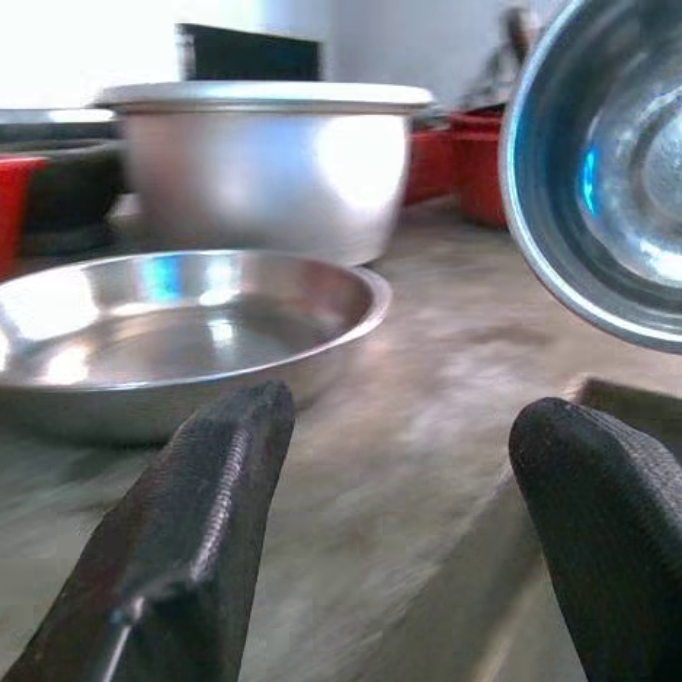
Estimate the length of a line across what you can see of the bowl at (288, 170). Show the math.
True size ~ 19.8 cm
Opposite edges: (128, 163), (404, 176)
Size in the image = sqrt((404 - 128)**2 + (176 - 163)**2) = 276 px
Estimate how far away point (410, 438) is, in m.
0.22
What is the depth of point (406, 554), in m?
0.16
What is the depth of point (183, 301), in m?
0.32
